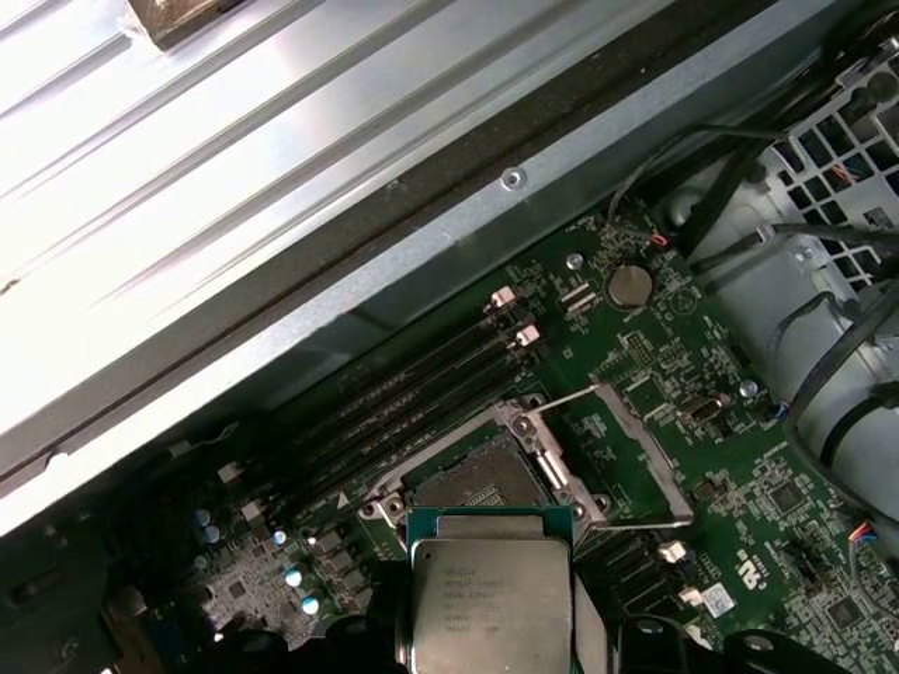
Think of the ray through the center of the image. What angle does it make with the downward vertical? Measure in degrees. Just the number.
5

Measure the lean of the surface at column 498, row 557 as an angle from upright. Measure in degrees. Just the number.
80

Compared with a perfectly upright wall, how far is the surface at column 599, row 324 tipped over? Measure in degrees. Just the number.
89

